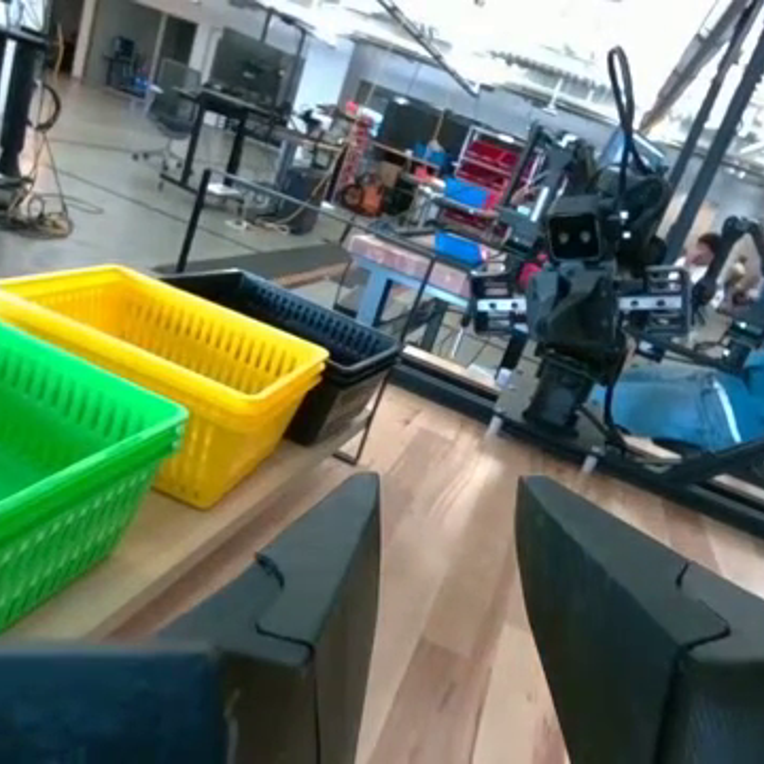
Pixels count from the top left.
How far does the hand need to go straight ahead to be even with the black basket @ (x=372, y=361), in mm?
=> 365 mm
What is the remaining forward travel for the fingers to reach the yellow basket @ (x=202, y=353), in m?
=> 0.309 m
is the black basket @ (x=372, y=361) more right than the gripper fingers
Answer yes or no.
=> no
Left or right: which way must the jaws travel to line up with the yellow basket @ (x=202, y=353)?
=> left
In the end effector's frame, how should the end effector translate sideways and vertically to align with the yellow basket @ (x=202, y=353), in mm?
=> 131 mm to the left, then 69 mm down
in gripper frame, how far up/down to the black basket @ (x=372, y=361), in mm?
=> 93 mm down
